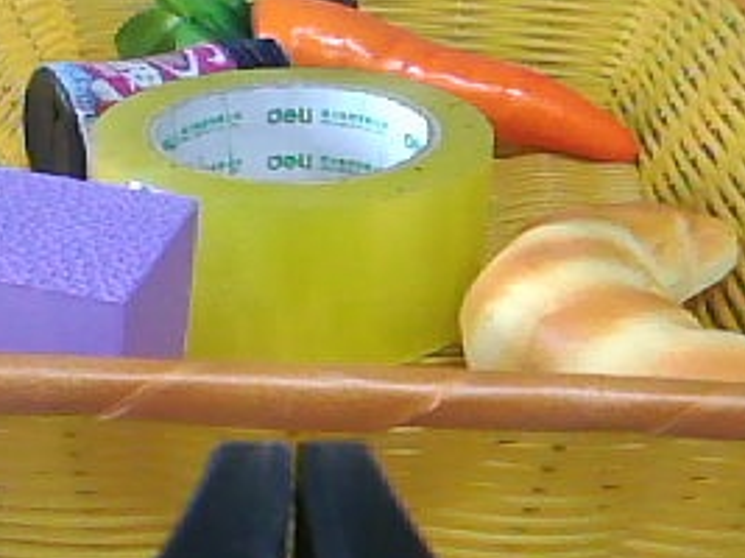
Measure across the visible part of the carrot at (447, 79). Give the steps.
Actual span: about 14.1 cm
Endpoints: (255, 6), (636, 151)
Apparent span = sqrt((636 - 255)^2 + (151 - 6)^2) = 408 px
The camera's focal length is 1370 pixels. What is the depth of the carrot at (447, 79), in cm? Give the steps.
Depth = focal length * actual span / apparent span = 1370 * 14.1 / 408 = 47.3 cm
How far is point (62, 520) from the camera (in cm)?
25.8
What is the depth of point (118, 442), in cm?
24.0
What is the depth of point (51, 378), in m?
0.226
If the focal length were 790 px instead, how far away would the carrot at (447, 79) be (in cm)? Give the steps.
Depth = focal length * actual span / apparent span = 790 * 14.1 / 408 = 27.3 cm
